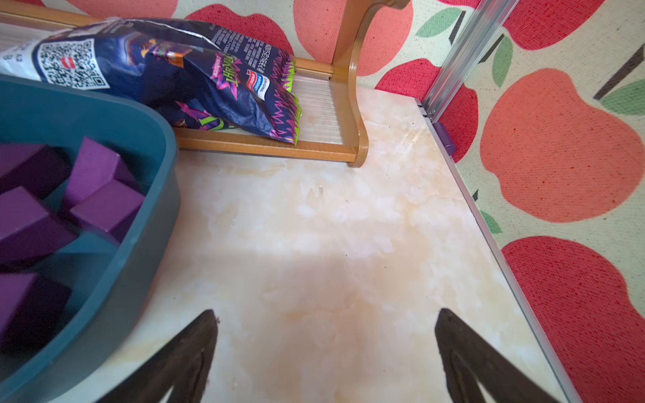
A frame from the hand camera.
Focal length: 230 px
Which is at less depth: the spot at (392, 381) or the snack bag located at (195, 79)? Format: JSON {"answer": "spot at (392, 381)"}
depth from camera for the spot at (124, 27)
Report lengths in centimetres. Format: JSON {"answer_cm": 17.2}
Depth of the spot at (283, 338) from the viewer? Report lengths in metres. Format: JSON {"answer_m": 0.154}
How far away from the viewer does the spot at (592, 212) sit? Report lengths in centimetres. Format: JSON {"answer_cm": 23.9}
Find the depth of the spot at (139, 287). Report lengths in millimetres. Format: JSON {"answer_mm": 127}
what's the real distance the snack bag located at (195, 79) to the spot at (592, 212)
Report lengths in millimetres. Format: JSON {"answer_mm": 406}
